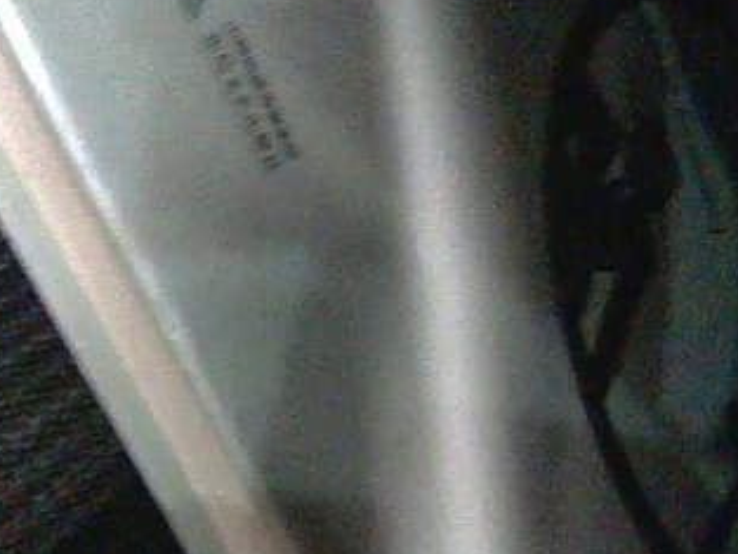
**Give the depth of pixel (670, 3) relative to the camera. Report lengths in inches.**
6.9

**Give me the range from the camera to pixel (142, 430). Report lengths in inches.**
3.5

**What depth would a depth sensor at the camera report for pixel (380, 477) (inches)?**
4.1

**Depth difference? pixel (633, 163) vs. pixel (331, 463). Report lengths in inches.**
2.4

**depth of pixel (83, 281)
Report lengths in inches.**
3.4

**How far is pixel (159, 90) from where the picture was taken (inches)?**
3.6

